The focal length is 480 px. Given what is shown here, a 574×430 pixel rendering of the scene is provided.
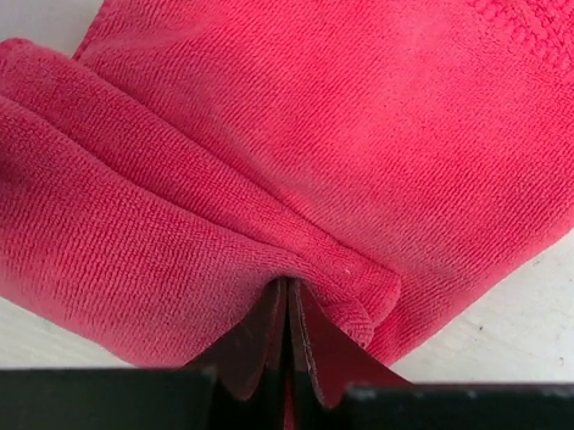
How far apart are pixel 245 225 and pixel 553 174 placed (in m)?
0.089

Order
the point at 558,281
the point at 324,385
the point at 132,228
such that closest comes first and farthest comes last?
the point at 324,385, the point at 132,228, the point at 558,281

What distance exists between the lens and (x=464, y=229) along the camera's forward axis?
0.459ft

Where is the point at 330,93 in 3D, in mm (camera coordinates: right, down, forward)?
(12, -34, 136)

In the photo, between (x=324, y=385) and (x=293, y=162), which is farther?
(x=293, y=162)

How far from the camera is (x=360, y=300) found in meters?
0.144

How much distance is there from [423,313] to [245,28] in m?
0.100

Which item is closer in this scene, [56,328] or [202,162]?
[202,162]

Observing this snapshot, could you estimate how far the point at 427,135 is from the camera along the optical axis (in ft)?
0.456

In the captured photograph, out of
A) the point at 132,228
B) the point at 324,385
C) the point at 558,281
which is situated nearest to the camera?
the point at 324,385

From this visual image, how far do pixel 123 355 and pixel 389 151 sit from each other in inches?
3.78

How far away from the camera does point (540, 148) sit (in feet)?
0.446

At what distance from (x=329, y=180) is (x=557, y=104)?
0.068 meters

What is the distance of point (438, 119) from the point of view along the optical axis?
0.455 ft

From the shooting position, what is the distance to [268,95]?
0.135 m

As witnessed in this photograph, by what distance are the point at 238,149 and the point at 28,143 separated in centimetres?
5.4

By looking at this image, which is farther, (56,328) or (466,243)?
(56,328)

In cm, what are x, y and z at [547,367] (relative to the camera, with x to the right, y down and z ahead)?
(9.8, 5.7, 17.6)

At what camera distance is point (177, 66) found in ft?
0.443

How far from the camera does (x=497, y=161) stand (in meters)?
0.138

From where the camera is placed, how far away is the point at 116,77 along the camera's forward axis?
0.138 meters

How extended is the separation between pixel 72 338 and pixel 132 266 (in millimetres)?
68

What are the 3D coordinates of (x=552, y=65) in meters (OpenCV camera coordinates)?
(0.074, -0.042, 0.134)
